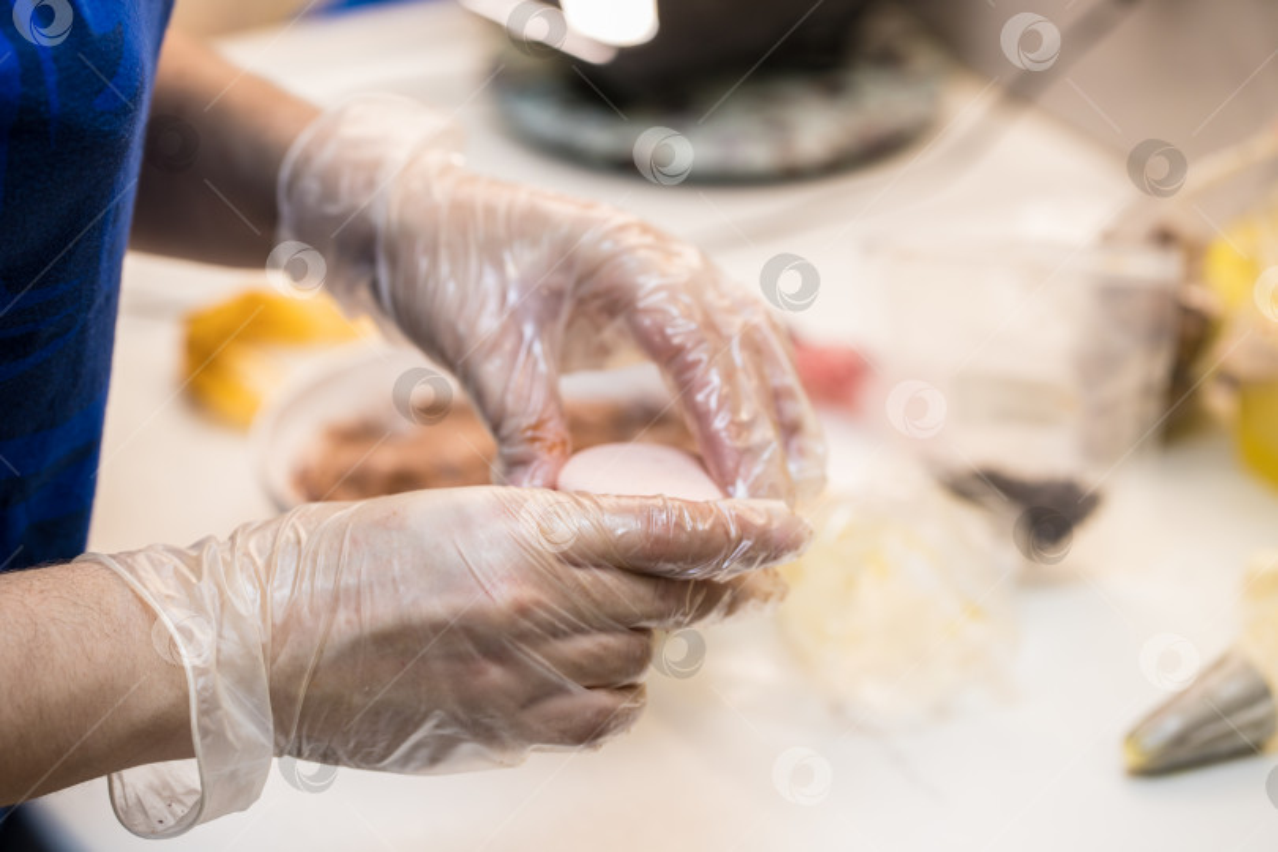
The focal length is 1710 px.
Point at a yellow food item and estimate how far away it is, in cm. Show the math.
Pixel: (254, 347)
Edges: (185, 382), (336, 305)
Size in pixels = √((336 − 185)² + (382 − 305)²) = 169 px
Physical size ≈ 7.6 cm
Depth = focal length × physical size / size in pixels = 1710 × 7.6 / 169 = 76.9 cm
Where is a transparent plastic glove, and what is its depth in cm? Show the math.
Pixel: (428, 633)
Edges: (112, 778), (807, 538)
Size in pixels = √((807 − 112)² + (778 − 538)²) = 735 px
Physical size ≈ 21.2 cm
Depth = focal length × physical size / size in pixels = 1710 × 21.2 / 735 = 49.3 cm
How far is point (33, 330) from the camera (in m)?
0.501
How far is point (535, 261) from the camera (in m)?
0.599
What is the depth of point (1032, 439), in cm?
67.7
